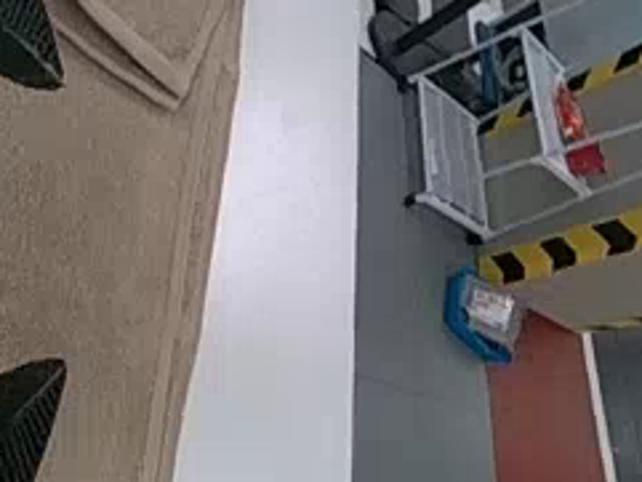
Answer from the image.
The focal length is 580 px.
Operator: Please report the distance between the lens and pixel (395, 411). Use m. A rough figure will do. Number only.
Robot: 1.7
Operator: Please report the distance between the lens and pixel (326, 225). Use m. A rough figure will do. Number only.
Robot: 0.4
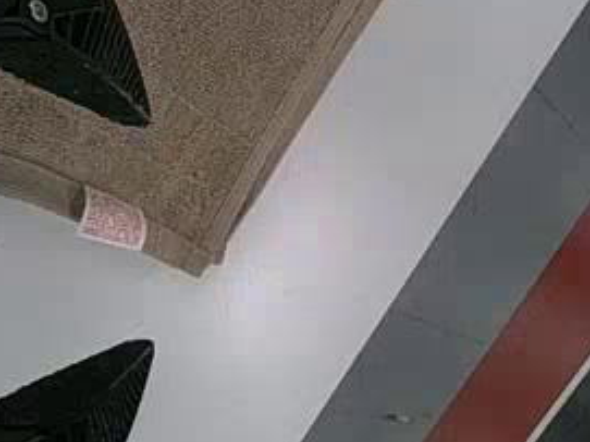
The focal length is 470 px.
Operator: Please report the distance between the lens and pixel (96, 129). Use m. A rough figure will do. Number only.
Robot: 0.2
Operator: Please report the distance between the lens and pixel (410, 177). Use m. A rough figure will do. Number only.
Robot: 0.3
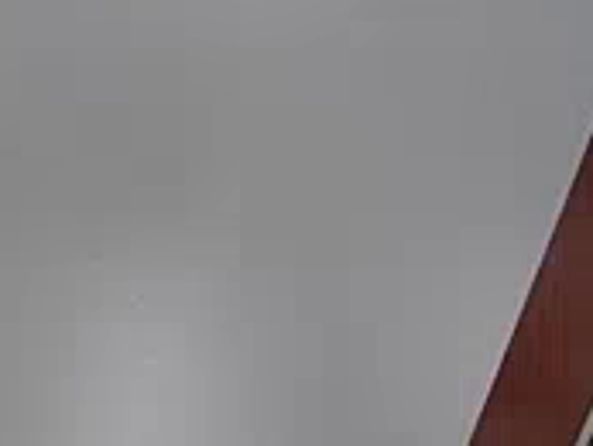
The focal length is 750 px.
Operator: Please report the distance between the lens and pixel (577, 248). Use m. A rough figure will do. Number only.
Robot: 2.3
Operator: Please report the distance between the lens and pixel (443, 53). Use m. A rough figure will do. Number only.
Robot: 0.3
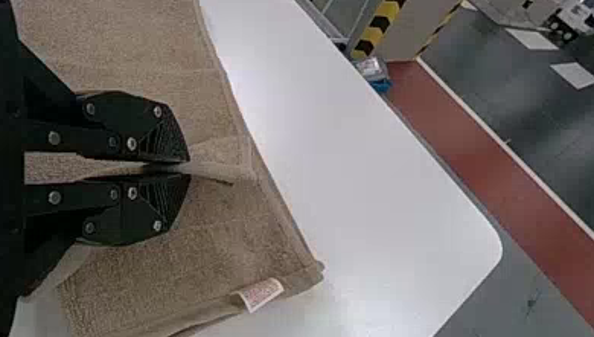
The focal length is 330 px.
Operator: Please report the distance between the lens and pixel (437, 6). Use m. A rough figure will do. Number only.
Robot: 2.3
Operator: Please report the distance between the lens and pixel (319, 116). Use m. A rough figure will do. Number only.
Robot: 0.4
